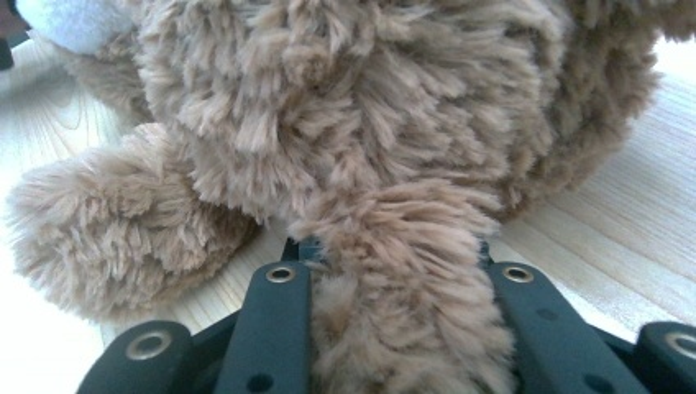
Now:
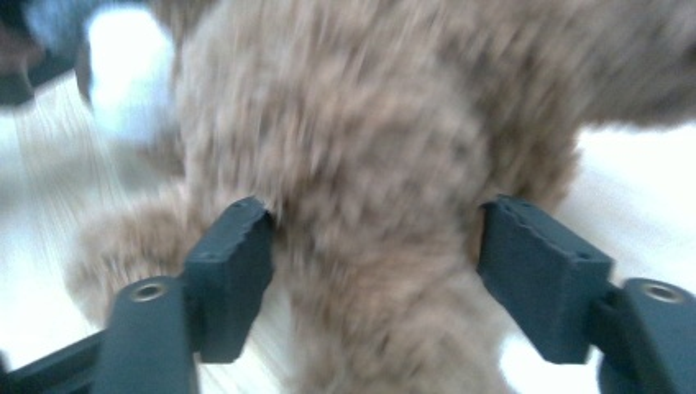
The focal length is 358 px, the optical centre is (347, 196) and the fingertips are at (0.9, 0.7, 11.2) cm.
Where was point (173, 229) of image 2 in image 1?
[146, 180]
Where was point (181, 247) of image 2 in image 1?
[158, 198]
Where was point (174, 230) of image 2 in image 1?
[148, 182]
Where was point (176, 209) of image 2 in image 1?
[146, 156]
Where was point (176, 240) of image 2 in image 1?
[152, 193]
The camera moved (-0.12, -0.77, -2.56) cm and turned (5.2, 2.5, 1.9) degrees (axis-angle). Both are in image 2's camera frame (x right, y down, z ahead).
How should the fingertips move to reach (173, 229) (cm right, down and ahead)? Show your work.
Same point in image 1: (146, 180)
Lens distortion: small
With the camera's turn undone = (146, 180) rotated by (-5.2, -2.5, -1.9) degrees = (125, 220)
Disparity in x = 125 - 173 = -48 px
Pixels from centre = 125 - 347 = -222 px
Depth = (focal length * move right - pixels from centre * move ahead) / disparity = (358 * (-0.12) - (-222) * (-2.56)) / (-48) = (-42.96 - 568.32) / (-48) = -611.28 / (-48) = 12.7 cm
Right of the camera = (x - centre x) * depth / focal length = (173 - 347) * 12.7 / 358 = -6.2 cm
Down from the camera = (y - centre y) * depth / focal length = (229 - 196) * 12.7 / 358 = 1.2 cm
Offset = (right, down, depth) - fingertips = (-6.2, 1.2, 12.7) - (0.9, 0.7, 11.2) = (-7.1, 0.5, 1.5) cm
Between the fingers? no
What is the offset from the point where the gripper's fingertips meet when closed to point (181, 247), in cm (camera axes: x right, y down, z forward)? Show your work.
Same point in image 1: (158, 198)
Lens distortion: small
With the camera's turn undone = (158, 198) rotated by (-5.2, -2.5, -1.9) degrees = (137, 238)
Disparity in x = 137 - 181 = -44 px
Pixels from centre = 137 - 347 = -210 px
Depth = (focal length * move right - pixels from centre * move ahead) / disparity = (358 * (-0.12) - (-210) * (-2.56)) / (-44) = (-42.96 - 537.6) / (-44) = -580.56 / (-44) = 13.2 cm
Right of the camera = (x - centre x) * depth / focal length = (181 - 347) * 13.2 / 358 = -6.1 cm
Down from the camera = (y - centre y) * depth / focal length = (247 - 196) * 13.2 / 358 = 1.9 cm
Offset = (right, down, depth) - fingertips = (-6.1, 1.9, 13.2) - (0.9, 0.7, 11.2) = (-7.0, 1.2, 2.0) cm
Between the fingers? no
